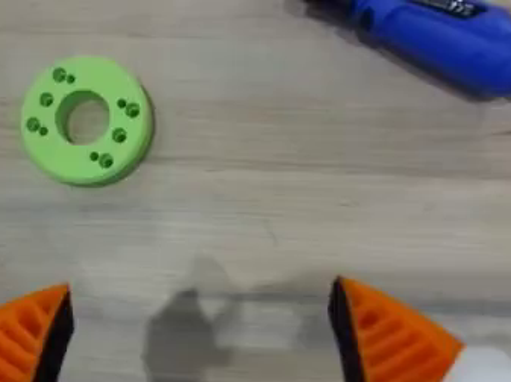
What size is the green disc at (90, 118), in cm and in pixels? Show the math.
Physical size ≈ 8.9 cm
Edges: (40, 168), (133, 76)
Size in the image = sqrt((133 - 40)^2 + (168 - 76)^2) = 131 px
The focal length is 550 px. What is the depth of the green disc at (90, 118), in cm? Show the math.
Distance = focal length * physical size / size in the image = 550 * 8.9 / 131 = 37.4 cm
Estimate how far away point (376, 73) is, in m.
0.377
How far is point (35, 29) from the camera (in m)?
0.406
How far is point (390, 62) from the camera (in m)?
0.376
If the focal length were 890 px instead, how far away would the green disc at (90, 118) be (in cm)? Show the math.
Distance = focal length * physical size / size in the image = 890 * 8.9 / 131 = 60.5 cm
